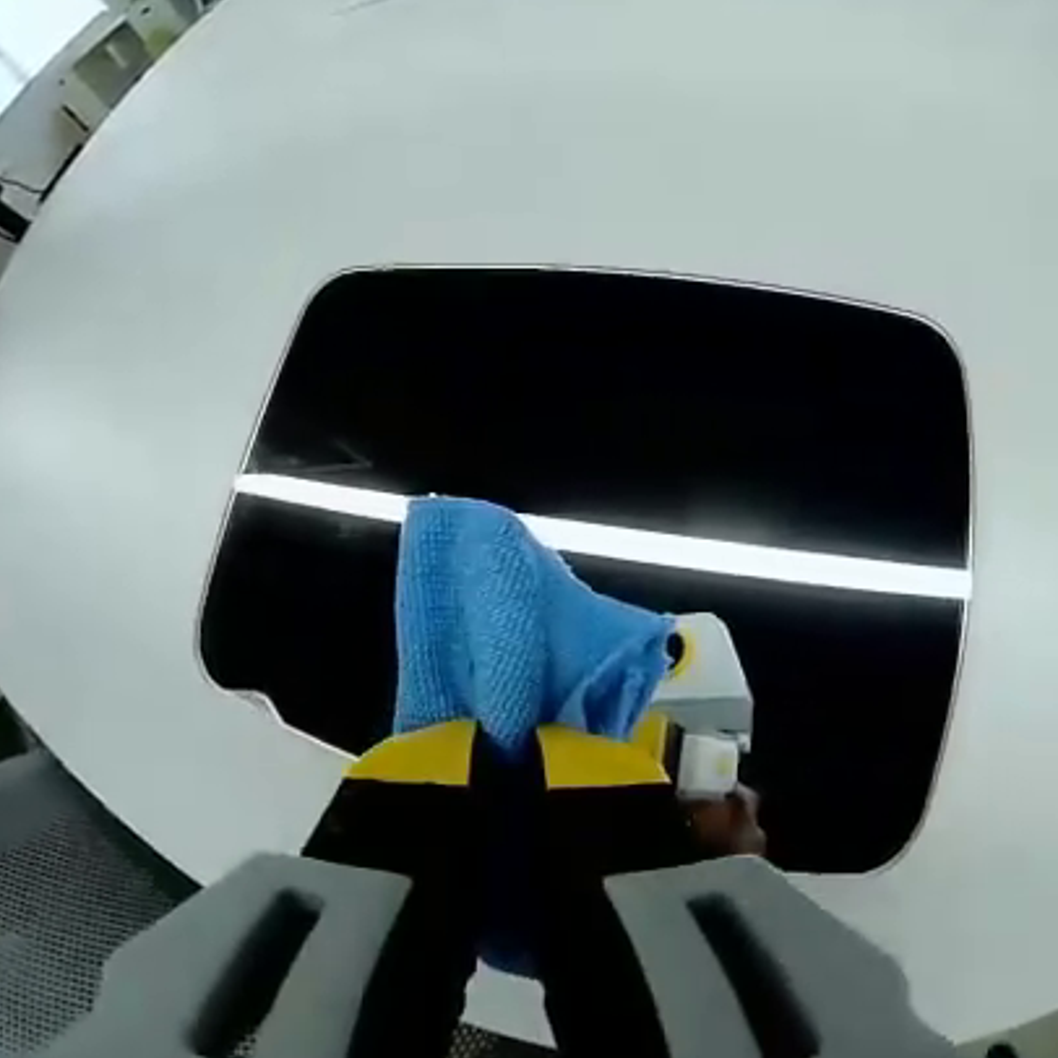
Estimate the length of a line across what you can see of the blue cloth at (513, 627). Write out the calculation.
True span ≈ 5.8 cm
Edges: (398, 614), (662, 644)
Span in pixels = √((662 − 398)² + (644 − 614)²) = 266 px
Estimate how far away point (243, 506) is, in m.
0.181
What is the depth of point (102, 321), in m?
0.277
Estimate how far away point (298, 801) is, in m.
0.145
